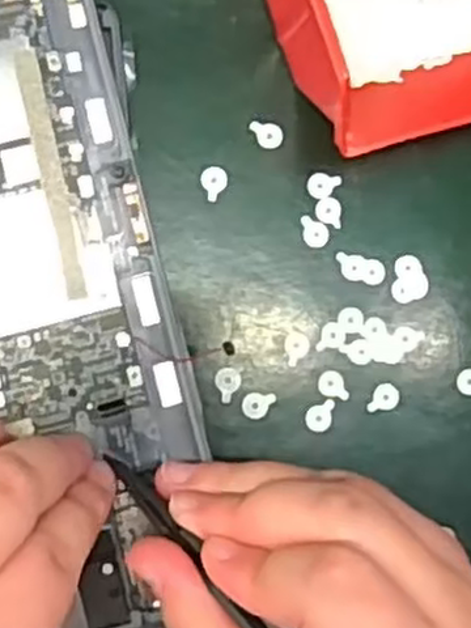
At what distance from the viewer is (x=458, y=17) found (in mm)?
328

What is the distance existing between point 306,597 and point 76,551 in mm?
60

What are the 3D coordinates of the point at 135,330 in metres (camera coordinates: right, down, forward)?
(-0.030, 0.005, 0.267)

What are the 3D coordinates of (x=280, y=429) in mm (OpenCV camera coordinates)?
(16, 40, 322)

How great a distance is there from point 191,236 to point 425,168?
0.293 ft

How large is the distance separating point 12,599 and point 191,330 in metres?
0.130

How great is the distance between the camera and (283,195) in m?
0.326

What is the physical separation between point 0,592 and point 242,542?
6.1cm

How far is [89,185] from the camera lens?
10.39 inches

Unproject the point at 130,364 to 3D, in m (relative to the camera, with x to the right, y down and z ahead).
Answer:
(-0.031, 0.015, 0.266)

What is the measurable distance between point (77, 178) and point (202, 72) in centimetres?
8.4

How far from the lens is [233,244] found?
32.3 cm

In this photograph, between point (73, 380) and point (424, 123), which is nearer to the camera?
point (73, 380)

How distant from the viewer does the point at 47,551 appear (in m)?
0.222

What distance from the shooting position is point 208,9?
0.323 m

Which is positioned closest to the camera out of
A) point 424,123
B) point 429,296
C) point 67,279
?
point 67,279

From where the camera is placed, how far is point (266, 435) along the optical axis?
32.1 centimetres

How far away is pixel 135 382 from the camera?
0.874 feet

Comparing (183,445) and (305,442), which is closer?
(183,445)

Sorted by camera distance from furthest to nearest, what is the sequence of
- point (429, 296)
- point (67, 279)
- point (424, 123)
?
point (429, 296) > point (424, 123) > point (67, 279)

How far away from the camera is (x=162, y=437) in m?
0.268

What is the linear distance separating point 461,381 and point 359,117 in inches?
4.02
